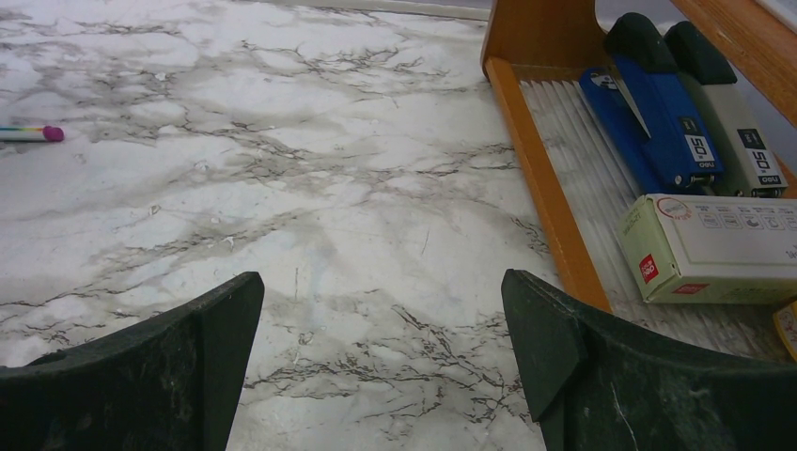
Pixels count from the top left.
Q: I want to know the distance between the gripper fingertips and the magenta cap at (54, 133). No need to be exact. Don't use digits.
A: two hundred ninety-eight millimetres
